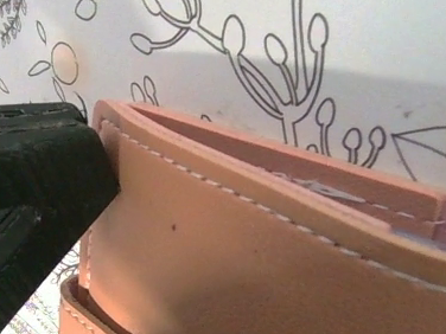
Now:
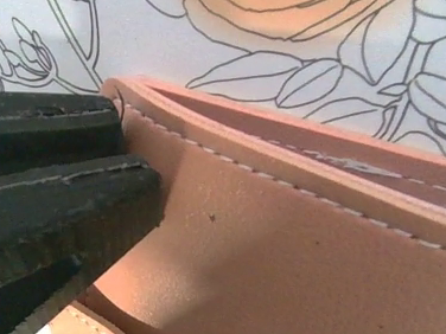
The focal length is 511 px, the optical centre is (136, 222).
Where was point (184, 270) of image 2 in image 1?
moved
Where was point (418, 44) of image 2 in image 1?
out of view
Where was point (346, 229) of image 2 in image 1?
moved
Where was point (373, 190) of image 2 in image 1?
moved
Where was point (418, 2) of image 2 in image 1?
out of view
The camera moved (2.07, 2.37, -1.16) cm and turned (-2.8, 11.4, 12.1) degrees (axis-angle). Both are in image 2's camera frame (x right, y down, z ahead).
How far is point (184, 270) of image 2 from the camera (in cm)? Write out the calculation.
Match in image 1: it moved, so can't triangulate
Depth by eye ~ 8.4 cm
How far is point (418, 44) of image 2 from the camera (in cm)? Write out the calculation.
Match in image 1: out of view, so can't triangulate
Depth by eye ~ 6.7 cm
